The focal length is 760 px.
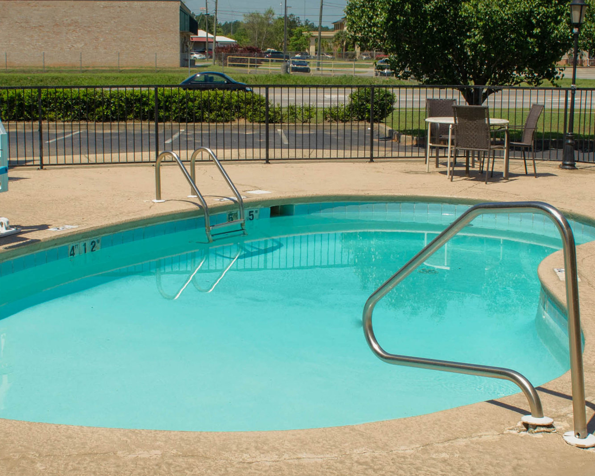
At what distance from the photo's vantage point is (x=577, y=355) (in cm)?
352

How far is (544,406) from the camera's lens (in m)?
4.05

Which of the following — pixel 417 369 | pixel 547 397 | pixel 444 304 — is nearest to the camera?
pixel 547 397

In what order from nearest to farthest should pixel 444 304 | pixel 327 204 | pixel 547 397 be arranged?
pixel 547 397 → pixel 444 304 → pixel 327 204

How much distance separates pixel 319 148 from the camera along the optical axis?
19101mm

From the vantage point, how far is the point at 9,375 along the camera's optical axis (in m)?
5.57

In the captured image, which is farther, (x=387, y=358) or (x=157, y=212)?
(x=157, y=212)

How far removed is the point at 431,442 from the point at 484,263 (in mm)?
5903

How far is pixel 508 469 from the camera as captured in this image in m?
3.40

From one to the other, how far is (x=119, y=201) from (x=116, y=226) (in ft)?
4.54

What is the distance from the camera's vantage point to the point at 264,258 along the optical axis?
9.22 m

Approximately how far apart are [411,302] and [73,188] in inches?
222

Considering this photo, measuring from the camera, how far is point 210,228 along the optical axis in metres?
9.39

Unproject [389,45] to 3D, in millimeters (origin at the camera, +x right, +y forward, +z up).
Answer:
(2197, 18329, 4636)

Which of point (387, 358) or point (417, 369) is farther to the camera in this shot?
point (417, 369)

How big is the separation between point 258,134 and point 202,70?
2737cm

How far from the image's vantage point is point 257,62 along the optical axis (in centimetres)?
6716

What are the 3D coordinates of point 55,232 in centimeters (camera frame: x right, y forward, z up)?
(-261, 803, 6)

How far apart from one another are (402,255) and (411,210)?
1668 millimetres

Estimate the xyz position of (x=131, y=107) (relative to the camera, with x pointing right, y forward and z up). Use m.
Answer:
(-5.44, 24.44, 4.28)

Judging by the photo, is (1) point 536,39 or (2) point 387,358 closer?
(2) point 387,358

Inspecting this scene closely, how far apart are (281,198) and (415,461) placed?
24.2ft

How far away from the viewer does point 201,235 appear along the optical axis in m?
9.83
